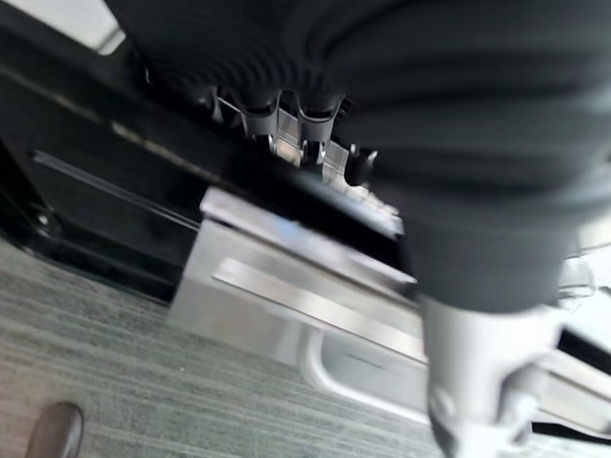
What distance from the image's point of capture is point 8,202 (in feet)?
0.55

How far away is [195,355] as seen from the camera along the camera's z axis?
0.60 meters

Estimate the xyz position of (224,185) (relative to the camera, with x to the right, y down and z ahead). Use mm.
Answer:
(-26, -14, 99)

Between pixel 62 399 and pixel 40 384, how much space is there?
0.135 feet

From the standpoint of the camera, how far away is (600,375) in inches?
5.51

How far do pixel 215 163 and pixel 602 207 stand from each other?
0.294ft

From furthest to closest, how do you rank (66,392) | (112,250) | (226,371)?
(226,371), (66,392), (112,250)

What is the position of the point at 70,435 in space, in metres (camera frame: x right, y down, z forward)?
(-0.356, 0.314, 0.446)

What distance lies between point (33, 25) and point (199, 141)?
0.150 ft

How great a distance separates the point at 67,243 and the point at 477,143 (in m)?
0.23

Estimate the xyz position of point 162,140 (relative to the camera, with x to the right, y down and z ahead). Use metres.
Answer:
(-0.043, -0.026, 0.094)

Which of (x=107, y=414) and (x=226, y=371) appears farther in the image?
(x=226, y=371)

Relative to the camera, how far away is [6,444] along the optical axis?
17.38 inches

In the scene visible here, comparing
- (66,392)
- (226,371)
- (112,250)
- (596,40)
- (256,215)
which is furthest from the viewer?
(226,371)

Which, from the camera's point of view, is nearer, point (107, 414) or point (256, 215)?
point (256, 215)

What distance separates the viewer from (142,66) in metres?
0.09

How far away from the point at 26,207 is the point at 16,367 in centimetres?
49.5

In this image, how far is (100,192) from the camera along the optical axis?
120 mm

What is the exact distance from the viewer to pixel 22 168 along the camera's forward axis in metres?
0.12

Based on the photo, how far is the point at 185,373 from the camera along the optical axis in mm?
577

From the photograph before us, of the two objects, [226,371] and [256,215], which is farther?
[226,371]

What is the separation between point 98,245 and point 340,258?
0.16 metres

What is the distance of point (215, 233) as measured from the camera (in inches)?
3.89
